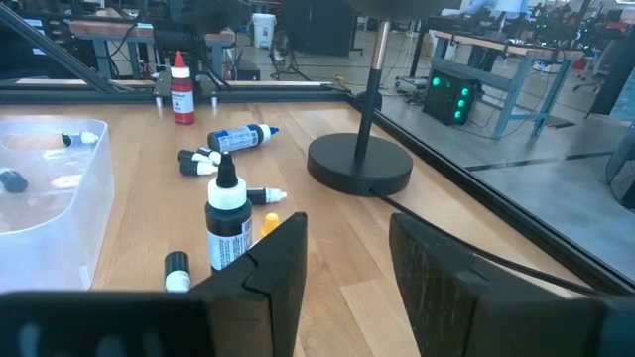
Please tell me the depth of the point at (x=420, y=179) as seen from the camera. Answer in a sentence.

The point at (x=420, y=179) appears at a camera distance of 0.473 metres.

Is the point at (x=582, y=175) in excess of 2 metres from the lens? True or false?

true

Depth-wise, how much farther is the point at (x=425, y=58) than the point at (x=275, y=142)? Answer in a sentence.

Taking the point at (x=275, y=142) as the reference, the point at (x=425, y=58) is farther away by 3.641 metres.

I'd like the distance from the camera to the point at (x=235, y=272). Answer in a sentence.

The point at (x=235, y=272) lies at roughly 0.067 metres from the camera.

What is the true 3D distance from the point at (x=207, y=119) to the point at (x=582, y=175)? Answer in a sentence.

The point at (x=207, y=119) and the point at (x=582, y=175) sit about 3.312 metres from each other.

